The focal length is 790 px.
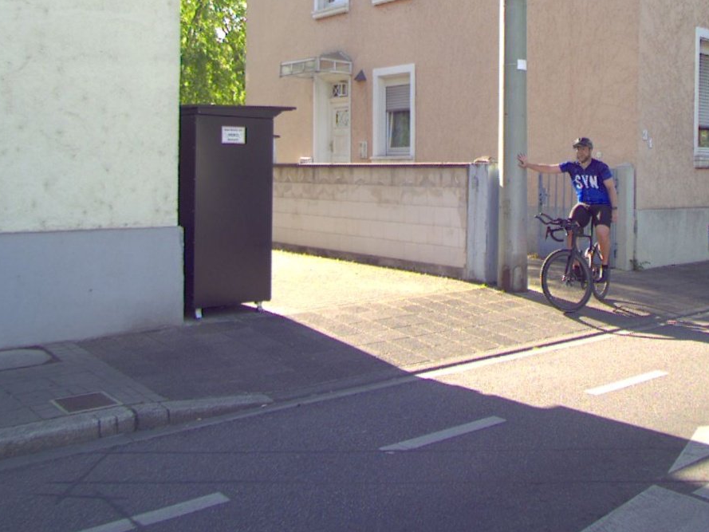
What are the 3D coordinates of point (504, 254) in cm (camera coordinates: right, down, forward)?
(183, -14, 964)

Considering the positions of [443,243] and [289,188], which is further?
[289,188]

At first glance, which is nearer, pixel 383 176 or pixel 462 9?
pixel 383 176

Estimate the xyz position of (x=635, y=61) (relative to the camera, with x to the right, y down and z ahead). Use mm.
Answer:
(4320, -3011, 11831)

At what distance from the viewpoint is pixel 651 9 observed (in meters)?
11.8

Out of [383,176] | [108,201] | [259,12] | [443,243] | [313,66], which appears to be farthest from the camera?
[259,12]

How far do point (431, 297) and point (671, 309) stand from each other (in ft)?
9.25

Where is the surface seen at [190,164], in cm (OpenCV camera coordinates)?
(-155, -92, 747)

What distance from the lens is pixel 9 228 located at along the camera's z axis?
6.40 m

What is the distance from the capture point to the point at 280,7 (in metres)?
19.3

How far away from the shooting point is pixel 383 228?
11436mm

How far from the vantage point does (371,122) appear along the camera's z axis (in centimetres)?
1684

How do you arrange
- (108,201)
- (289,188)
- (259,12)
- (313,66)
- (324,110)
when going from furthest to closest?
(259,12), (324,110), (313,66), (289,188), (108,201)

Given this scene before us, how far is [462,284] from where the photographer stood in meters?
9.57

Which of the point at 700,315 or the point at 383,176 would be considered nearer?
the point at 700,315

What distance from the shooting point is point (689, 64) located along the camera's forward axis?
41.3 ft

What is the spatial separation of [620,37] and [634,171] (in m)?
2.07

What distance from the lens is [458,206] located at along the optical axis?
33.6ft

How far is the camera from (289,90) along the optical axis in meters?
19.2

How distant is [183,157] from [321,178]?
16.9 feet

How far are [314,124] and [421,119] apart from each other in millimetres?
3681

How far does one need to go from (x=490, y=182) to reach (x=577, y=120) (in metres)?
3.75

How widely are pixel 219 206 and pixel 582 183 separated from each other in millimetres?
4438
